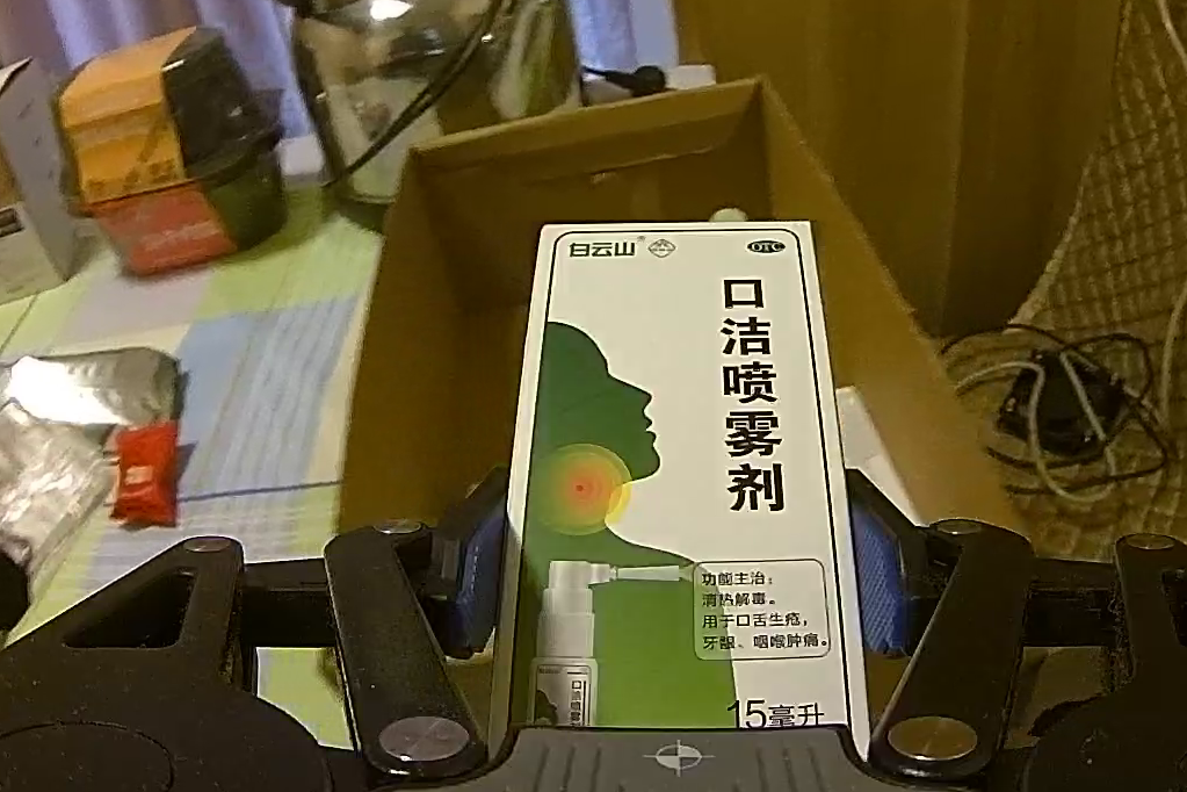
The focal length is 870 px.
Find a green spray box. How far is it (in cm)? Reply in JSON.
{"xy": [681, 584], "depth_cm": 11.5}
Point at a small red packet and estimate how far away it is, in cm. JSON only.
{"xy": [146, 448], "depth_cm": 45.2}
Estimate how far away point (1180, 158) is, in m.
0.688
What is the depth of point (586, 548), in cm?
11.9
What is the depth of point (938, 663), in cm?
6.7
